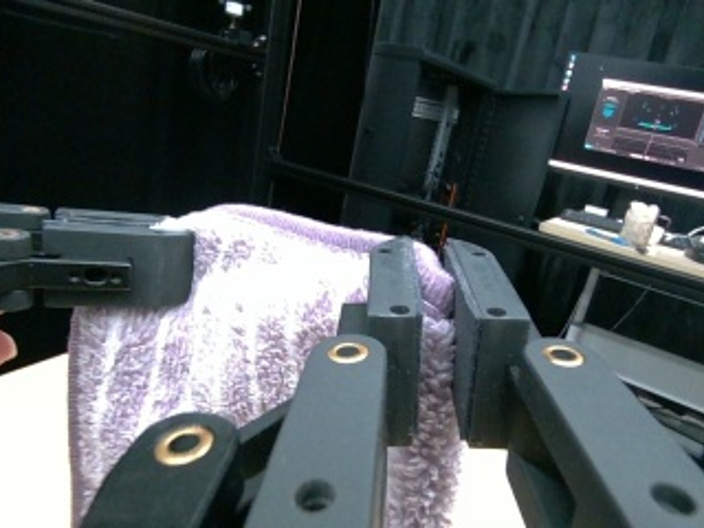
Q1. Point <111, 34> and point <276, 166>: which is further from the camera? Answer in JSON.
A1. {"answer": "point <276, 166>"}

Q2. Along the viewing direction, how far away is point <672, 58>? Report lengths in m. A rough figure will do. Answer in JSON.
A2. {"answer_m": 1.6}

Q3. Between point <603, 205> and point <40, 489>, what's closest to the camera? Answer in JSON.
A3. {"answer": "point <40, 489>"}

